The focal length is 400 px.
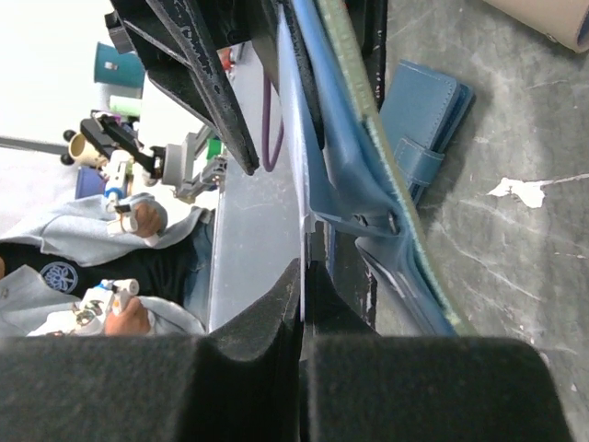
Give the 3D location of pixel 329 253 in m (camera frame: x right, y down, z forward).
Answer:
(0.033, 0.030, 0.365)

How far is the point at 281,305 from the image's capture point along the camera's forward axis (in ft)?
0.319

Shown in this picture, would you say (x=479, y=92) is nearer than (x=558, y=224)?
No

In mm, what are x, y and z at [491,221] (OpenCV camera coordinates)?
(108, 0, 210)

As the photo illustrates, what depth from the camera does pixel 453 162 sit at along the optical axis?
24.1 centimetres

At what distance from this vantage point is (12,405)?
0.031m

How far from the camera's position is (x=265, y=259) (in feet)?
1.728

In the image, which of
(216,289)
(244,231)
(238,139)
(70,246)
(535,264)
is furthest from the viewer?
(70,246)

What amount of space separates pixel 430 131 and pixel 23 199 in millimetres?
2693

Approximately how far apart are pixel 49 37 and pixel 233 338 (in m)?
2.999

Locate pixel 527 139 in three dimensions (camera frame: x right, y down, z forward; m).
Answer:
(0.119, -0.042, 0.195)

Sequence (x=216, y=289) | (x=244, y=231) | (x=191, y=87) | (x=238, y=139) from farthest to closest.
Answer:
1. (x=216, y=289)
2. (x=244, y=231)
3. (x=191, y=87)
4. (x=238, y=139)

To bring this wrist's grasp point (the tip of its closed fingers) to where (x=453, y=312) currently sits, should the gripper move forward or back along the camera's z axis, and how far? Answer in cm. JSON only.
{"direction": "back", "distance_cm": 3.8}

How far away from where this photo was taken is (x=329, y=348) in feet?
0.106

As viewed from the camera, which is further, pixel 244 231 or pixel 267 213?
pixel 244 231

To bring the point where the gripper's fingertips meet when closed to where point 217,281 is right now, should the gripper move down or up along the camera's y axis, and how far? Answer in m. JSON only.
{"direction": "down", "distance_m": 0.094}

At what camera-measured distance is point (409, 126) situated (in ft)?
0.823

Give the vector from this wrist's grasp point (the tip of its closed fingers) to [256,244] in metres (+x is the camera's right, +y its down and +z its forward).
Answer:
(-0.058, 0.015, 0.423)

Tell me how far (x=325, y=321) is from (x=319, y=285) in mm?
26

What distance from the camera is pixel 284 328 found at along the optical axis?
0.271 ft

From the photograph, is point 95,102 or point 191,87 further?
point 95,102

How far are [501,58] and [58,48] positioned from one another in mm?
2881

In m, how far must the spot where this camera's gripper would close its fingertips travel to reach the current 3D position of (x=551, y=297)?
0.118

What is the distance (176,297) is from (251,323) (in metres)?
1.103

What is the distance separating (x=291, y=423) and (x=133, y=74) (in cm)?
284.3

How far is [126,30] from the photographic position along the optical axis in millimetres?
156

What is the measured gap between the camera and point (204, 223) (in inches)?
44.17
